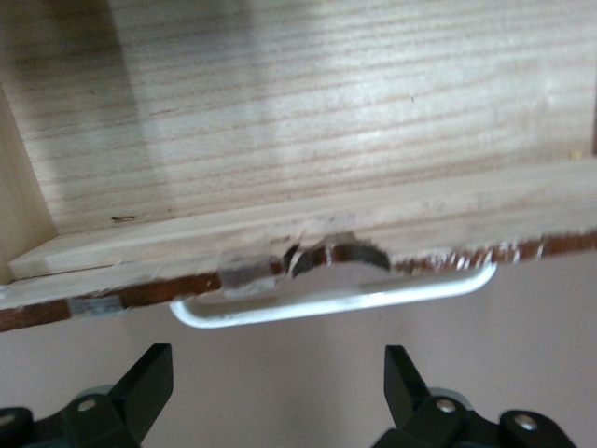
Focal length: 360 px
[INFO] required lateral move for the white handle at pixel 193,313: Left.
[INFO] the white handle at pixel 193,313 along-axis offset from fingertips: 24 millimeters.
